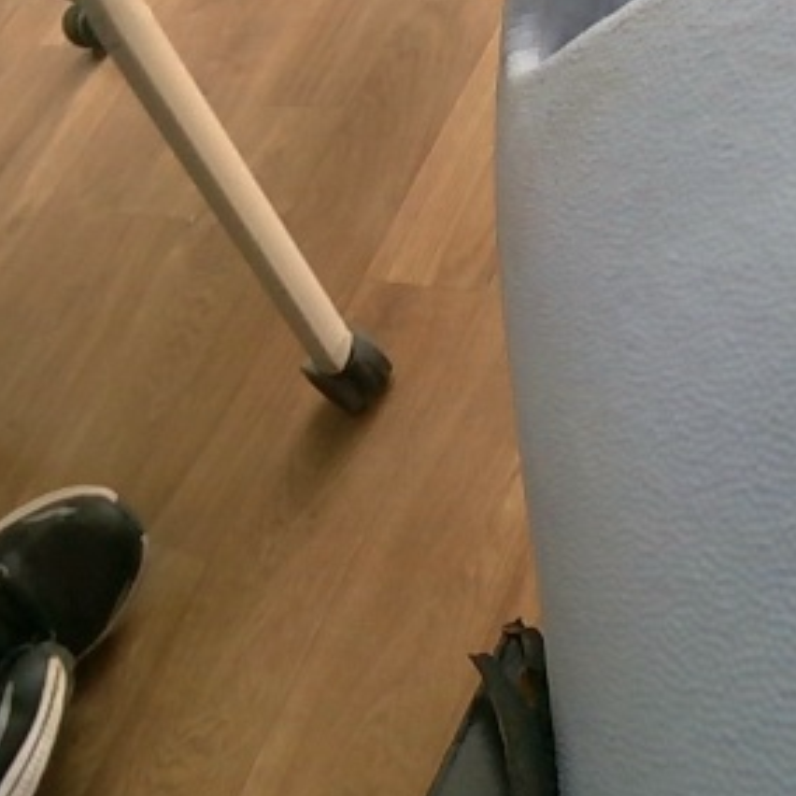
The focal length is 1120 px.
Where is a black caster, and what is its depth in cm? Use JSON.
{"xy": [357, 388], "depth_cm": 71.2}
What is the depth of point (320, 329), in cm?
66.0
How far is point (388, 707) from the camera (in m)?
0.62
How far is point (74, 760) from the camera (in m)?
0.70
